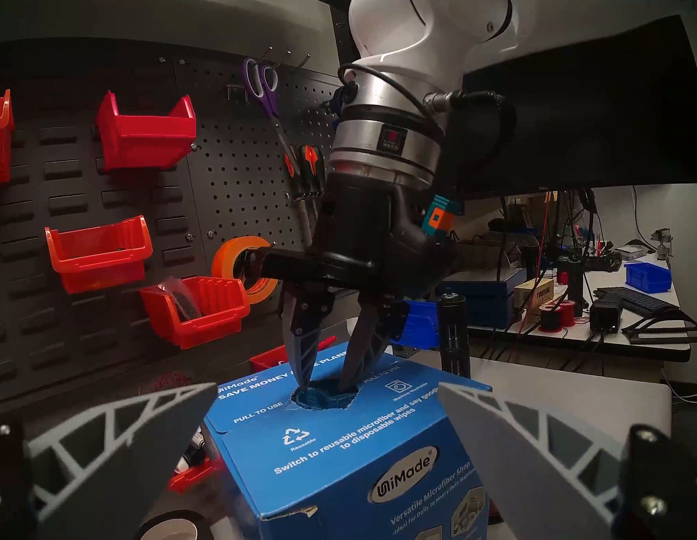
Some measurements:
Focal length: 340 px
Seen from the camera, of the surface at (307,62) and the surface at (244,251) the further one is the surface at (307,62).
Of the two, the surface at (192,454) and the surface at (148,332), the farther is the surface at (148,332).
The surface at (650,191) lies at roughly 65.1 inches from the camera.
Relative to the camera, the surface at (411,40) sits at a depth of 8.0 inches.
The distance from the camera to the surface at (113,43) is 17.8 inches.
Going straight from the surface at (148,332) to the surface at (307,62) covers 31.0 inches.
